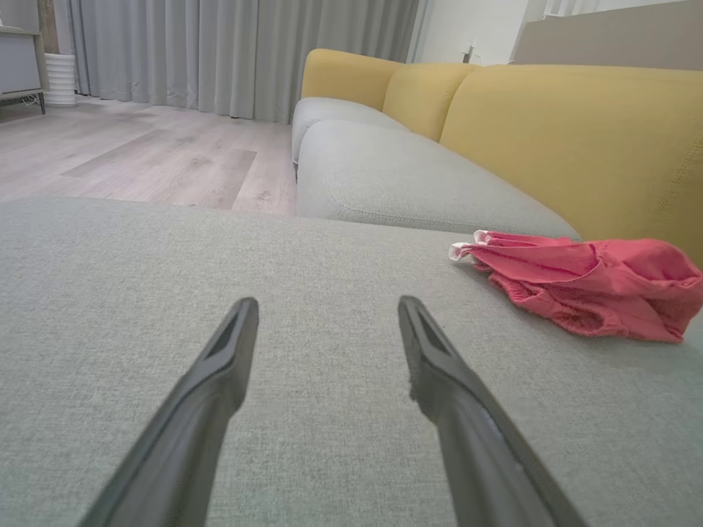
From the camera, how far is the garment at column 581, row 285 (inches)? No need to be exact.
11 in.

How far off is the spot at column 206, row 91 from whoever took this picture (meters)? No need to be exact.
3.37 m.

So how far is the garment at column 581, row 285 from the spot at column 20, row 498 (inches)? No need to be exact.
14 in.

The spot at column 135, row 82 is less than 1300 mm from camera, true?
No.

